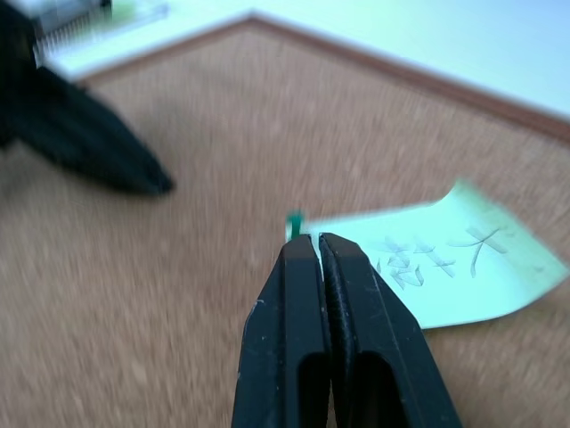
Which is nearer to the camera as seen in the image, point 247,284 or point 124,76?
point 247,284

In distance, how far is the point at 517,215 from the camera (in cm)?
12.8

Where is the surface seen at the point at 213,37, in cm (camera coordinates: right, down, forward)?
(-5.5, -14.4, 28.6)

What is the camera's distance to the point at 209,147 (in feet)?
0.582

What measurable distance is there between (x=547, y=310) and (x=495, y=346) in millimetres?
21

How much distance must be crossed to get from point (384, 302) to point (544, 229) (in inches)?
3.63

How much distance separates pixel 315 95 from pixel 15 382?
7.29 inches

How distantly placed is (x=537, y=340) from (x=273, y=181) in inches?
4.21

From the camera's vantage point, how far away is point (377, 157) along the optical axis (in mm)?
160

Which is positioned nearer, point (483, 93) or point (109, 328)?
point (109, 328)

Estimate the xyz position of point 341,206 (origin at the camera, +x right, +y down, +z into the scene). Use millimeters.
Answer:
(24, -3, 141)

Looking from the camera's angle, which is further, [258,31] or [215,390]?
[258,31]

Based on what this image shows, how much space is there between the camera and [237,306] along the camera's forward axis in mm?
114

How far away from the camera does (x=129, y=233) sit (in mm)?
141

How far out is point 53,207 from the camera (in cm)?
15.7

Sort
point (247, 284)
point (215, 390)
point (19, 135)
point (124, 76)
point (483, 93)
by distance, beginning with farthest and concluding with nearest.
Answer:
point (124, 76)
point (483, 93)
point (19, 135)
point (247, 284)
point (215, 390)

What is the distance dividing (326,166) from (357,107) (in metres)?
0.053

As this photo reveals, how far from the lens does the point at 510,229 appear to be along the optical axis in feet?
0.404

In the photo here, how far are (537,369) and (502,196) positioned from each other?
2.64 inches

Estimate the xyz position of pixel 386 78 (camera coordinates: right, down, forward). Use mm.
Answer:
(64, -81, 210)

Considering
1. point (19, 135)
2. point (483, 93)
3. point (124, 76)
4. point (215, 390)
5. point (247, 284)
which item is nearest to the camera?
point (215, 390)

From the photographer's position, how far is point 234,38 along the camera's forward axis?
11.02 inches

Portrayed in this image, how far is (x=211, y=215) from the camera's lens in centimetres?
14.4
